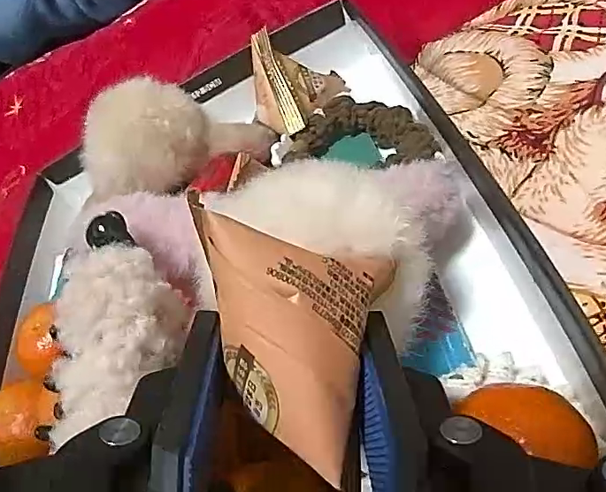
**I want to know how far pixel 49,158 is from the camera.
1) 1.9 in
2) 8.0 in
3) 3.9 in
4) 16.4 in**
4)

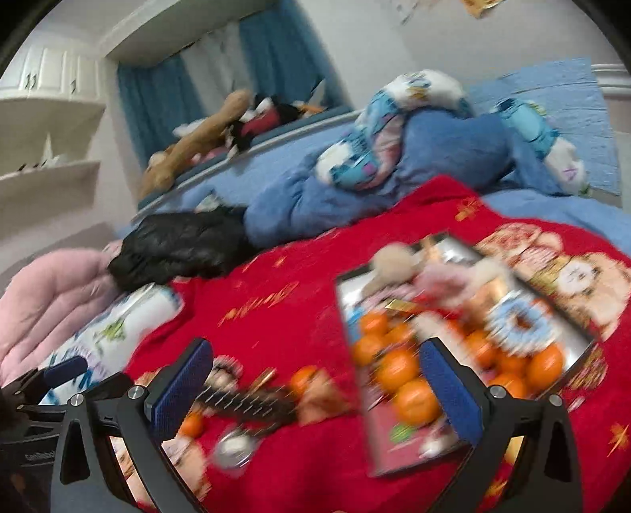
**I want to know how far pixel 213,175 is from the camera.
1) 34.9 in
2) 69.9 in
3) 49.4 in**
3)

